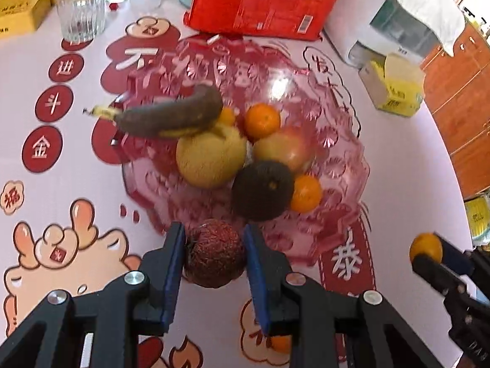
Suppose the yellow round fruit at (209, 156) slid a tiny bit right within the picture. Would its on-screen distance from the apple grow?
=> no
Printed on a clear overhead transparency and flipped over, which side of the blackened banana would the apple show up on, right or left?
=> left
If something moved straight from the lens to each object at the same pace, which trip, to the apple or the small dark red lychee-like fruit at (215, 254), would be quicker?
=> the small dark red lychee-like fruit
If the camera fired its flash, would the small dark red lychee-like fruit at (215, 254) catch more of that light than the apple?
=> yes
